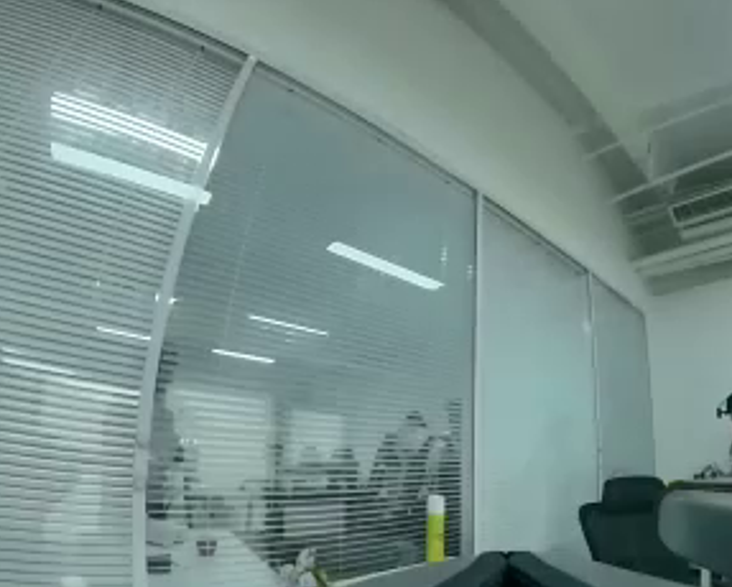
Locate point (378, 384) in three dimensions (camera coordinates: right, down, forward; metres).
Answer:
(0.033, 0.282, 1.206)

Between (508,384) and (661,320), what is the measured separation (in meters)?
2.228

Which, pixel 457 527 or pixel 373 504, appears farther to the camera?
pixel 457 527

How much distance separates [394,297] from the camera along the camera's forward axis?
133.4 cm

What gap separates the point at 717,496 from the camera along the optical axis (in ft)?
0.248

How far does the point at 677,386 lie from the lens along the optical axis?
2.347 m

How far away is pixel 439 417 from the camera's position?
1.287 metres

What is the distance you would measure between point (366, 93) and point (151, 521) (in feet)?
5.032

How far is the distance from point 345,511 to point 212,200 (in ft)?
3.073

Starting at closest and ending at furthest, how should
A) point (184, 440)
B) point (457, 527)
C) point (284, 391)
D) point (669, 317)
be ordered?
point (184, 440) < point (284, 391) < point (457, 527) < point (669, 317)

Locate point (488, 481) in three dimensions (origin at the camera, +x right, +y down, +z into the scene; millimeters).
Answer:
(442, 718, 1304)

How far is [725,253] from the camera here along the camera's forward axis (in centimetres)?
215.3

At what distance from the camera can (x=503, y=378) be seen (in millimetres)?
1502

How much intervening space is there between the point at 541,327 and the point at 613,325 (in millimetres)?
939

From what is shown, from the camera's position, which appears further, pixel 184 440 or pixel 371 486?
pixel 371 486

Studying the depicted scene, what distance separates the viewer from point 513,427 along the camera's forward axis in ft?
4.796

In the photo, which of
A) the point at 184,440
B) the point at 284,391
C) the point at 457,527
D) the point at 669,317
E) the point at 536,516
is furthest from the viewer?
the point at 669,317

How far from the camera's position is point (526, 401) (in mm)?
1552

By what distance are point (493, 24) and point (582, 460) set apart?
2.608 metres

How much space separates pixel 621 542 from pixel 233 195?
1.912 metres

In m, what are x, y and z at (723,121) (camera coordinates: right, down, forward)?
(2.309, -1.367, 1.888)

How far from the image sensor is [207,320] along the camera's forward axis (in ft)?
3.310

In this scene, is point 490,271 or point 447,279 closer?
point 447,279
